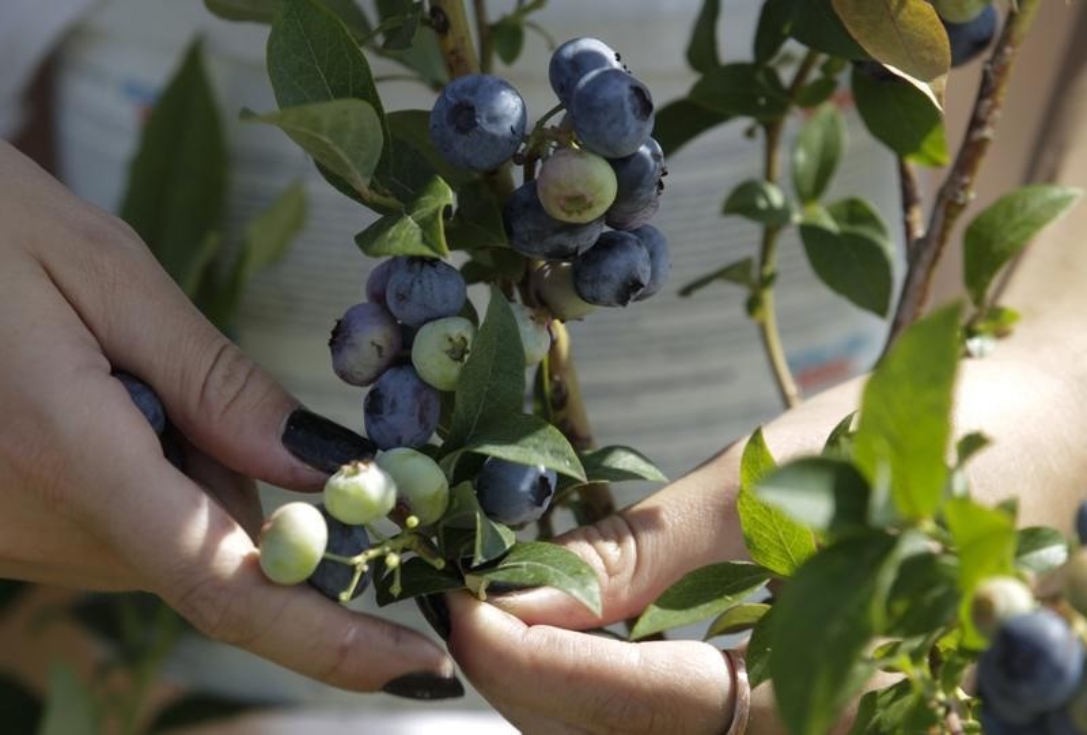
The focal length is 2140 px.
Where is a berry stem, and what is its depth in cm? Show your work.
Location: (772, 249)
Edge pixels: (783, 401), (810, 50)
Size in pixels = sqrt((810 - 783)^2 + (401 - 50)^2) = 352 px
True size ≈ 7.3 cm
Depth = focal length * true size / size in pixels = 2140 * 7.3 / 352 = 44.4 cm
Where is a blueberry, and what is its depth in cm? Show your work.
Location: (545, 228)
Edge pixels: (503, 209), (589, 247)
Size in pixels = sqrt((589 - 503)^2 + (247 - 209)^2) = 94 px
True size ≈ 1.4 cm
Depth = focal length * true size / size in pixels = 2140 * 1.4 / 94 = 31.9 cm
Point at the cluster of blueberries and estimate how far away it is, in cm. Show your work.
Location: (571, 177)
Edge pixels: (495, 76), (633, 299)
Size in pixels = sqrt((633 - 495)^2 + (299 - 76)^2) = 262 px
True size ≈ 3.9 cm
Depth = focal length * true size / size in pixels = 2140 * 3.9 / 262 = 31.9 cm
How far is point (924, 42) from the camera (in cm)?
33.9
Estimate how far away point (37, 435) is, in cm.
35.0
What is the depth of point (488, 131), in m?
0.32
